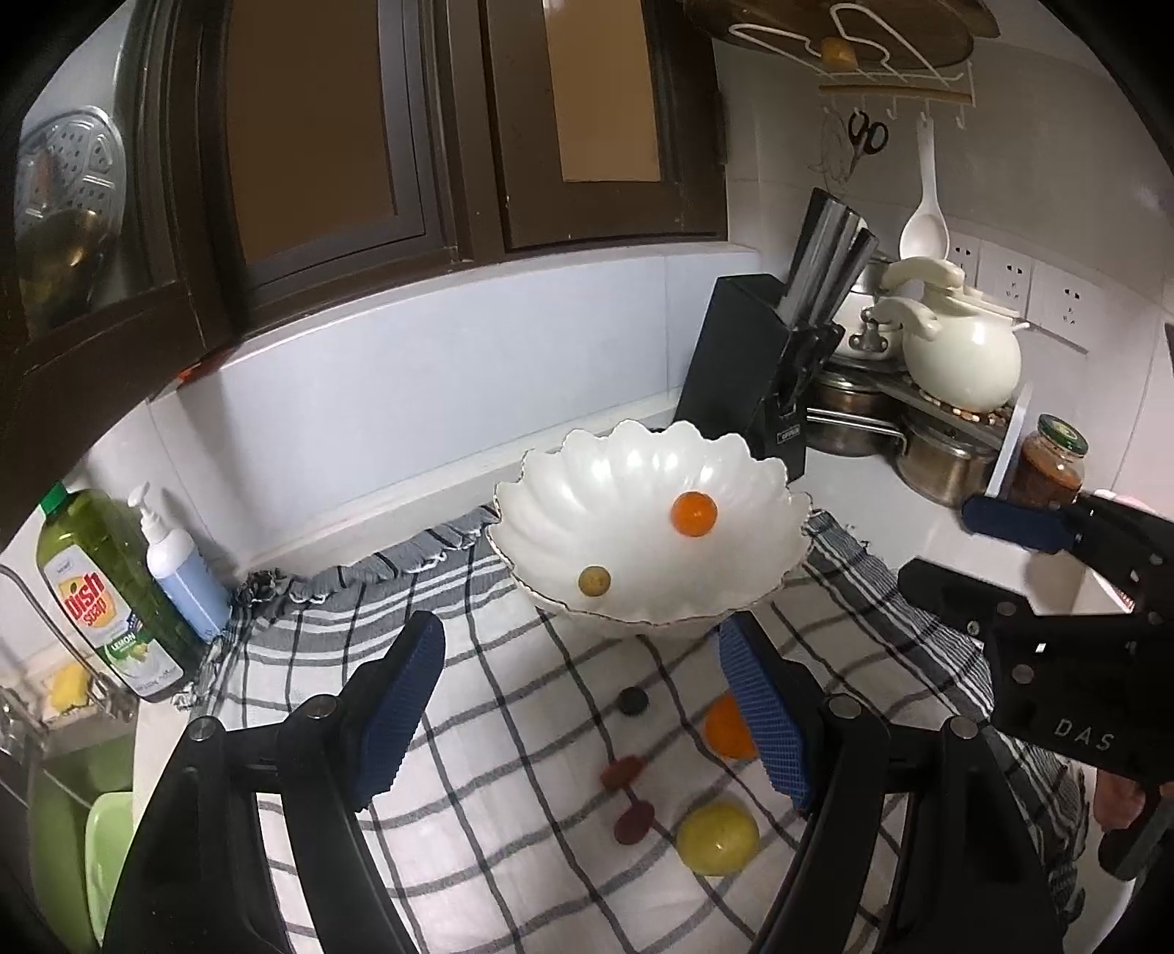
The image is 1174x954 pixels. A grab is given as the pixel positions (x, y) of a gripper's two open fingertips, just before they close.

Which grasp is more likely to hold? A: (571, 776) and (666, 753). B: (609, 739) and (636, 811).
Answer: A

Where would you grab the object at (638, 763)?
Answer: [[568, 795], [674, 750]]

